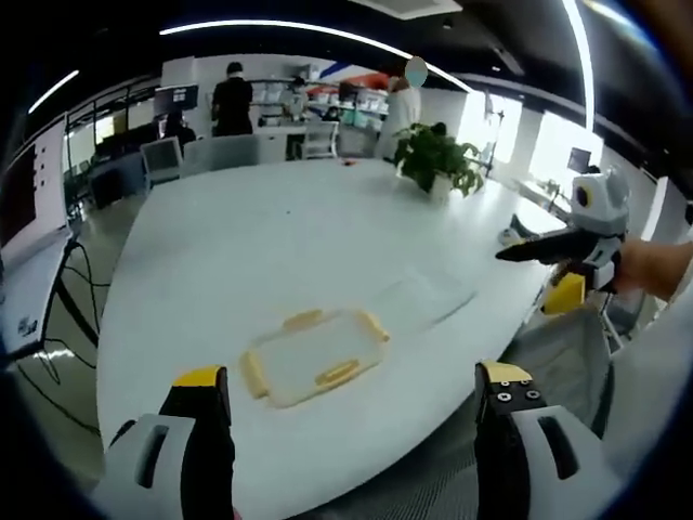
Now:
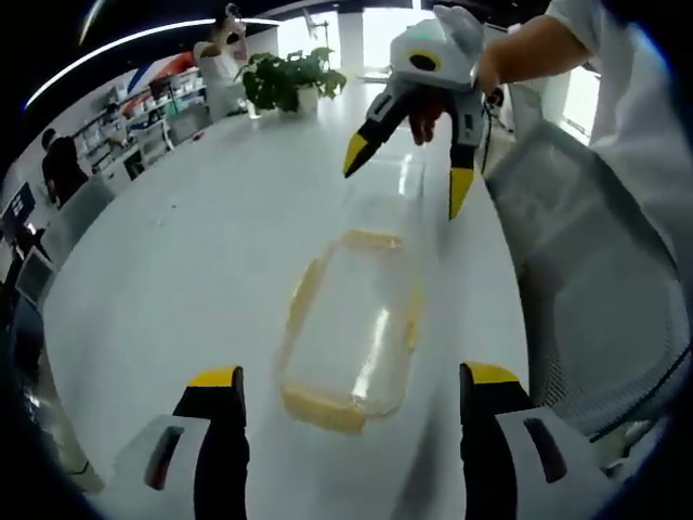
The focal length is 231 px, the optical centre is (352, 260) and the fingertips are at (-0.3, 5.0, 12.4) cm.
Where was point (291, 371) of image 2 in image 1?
[259, 350]
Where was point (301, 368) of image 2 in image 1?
[265, 352]
